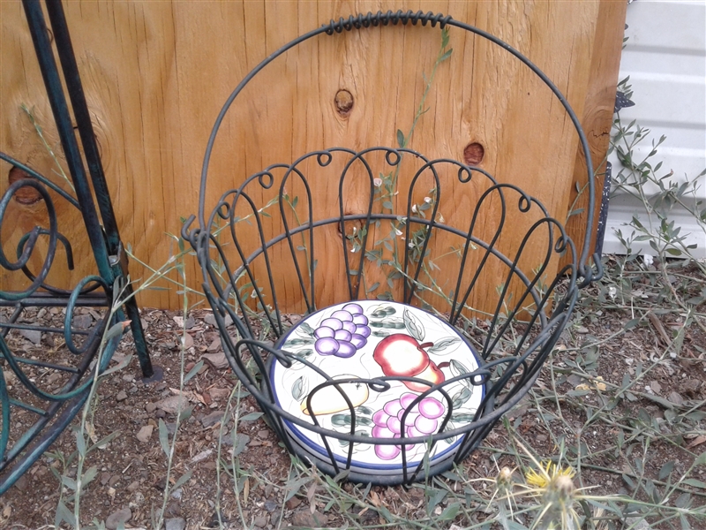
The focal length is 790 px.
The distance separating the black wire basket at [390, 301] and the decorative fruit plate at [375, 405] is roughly 147 millimeters.
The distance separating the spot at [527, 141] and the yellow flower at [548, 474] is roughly 413 millimeters.
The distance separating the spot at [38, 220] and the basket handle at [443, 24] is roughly 443 millimeters.
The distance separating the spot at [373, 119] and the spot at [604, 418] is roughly 359 millimeters.
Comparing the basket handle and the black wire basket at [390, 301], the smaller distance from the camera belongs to the basket handle.
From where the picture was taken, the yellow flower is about 454 millimeters away.
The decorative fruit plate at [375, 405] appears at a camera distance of 704 millimeters.
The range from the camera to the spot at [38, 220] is 793 millimeters.
